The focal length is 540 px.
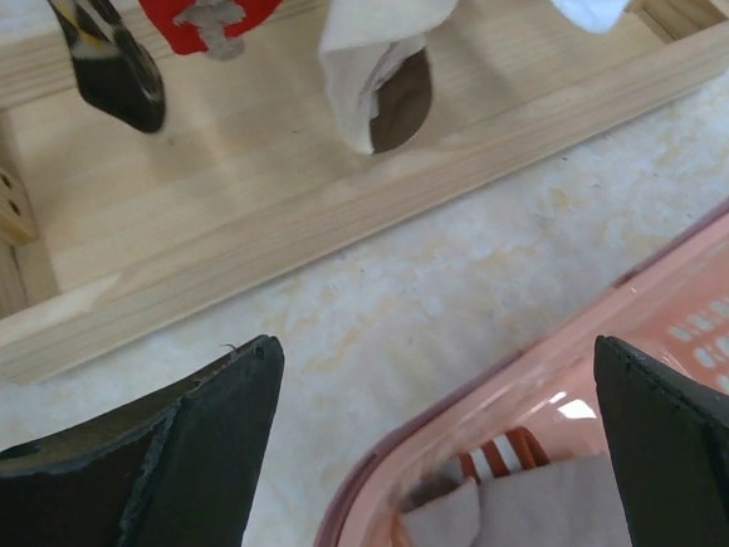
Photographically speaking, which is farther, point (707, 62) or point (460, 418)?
point (707, 62)

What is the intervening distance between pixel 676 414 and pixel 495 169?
32.0 centimetres

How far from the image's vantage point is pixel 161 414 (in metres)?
0.096

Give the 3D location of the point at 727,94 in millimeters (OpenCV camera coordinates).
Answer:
(323, -160, 446)

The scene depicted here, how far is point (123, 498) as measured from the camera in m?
0.080

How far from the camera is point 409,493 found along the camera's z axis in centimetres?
29.9

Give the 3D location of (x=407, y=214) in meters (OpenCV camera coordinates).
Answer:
(0.032, -0.042, 0.390)

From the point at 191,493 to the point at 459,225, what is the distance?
1.091 feet

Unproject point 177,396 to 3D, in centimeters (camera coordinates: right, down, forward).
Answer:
(-3.4, 2.3, 10.4)

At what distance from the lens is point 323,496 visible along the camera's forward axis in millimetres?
343

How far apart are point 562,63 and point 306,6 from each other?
0.227 metres

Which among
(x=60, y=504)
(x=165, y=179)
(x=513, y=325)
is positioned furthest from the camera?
(x=165, y=179)

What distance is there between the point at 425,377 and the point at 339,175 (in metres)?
0.166

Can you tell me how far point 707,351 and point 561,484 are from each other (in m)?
0.133

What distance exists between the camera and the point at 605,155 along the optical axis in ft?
1.400

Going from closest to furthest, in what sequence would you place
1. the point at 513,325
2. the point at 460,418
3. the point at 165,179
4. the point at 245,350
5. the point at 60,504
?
the point at 60,504, the point at 245,350, the point at 460,418, the point at 513,325, the point at 165,179

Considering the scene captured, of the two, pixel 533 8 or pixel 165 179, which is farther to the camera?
pixel 533 8

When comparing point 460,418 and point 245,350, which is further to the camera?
point 460,418

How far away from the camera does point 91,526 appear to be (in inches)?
2.87

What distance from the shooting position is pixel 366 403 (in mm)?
363

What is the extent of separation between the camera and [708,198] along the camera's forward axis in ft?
1.345

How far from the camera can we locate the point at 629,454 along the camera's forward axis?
11.4 centimetres

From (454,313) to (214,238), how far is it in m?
0.167
